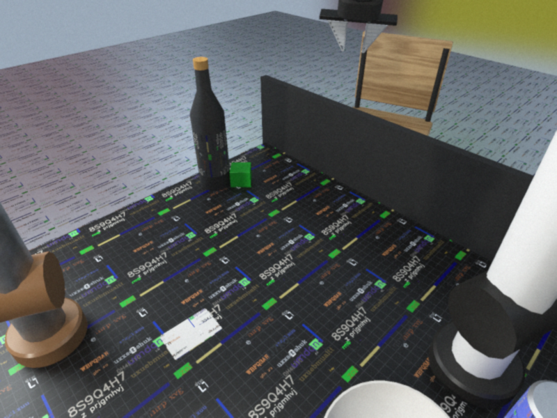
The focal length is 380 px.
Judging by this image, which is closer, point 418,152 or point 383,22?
point 383,22

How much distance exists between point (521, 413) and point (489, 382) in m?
0.092

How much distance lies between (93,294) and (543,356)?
0.751m

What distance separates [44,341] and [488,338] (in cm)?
61.7

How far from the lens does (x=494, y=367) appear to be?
50.9cm

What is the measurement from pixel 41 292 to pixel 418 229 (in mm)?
693

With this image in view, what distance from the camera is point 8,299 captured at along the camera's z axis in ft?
1.652

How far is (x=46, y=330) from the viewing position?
0.569m

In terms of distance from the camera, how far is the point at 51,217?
6.875 feet

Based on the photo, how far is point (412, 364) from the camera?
581 millimetres

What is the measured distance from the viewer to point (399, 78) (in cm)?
192.8

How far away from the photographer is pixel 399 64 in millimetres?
1891

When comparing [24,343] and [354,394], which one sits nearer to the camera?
[354,394]

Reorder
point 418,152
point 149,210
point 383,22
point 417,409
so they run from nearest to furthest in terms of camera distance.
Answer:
1. point 417,409
2. point 383,22
3. point 418,152
4. point 149,210

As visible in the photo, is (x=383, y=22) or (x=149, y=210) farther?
(x=149, y=210)

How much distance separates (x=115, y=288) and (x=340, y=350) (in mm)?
413

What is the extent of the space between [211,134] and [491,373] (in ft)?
2.178

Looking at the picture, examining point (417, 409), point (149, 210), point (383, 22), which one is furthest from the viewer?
point (149, 210)

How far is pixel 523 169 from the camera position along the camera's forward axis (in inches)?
97.00

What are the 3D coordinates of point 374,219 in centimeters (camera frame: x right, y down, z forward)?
(21.2, 2.2, 84.8)

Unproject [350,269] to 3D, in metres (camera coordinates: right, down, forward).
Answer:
(0.138, 0.115, 0.732)

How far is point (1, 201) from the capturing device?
2208 mm

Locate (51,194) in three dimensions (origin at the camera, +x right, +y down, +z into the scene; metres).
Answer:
(-1.346, -0.089, 2.266)
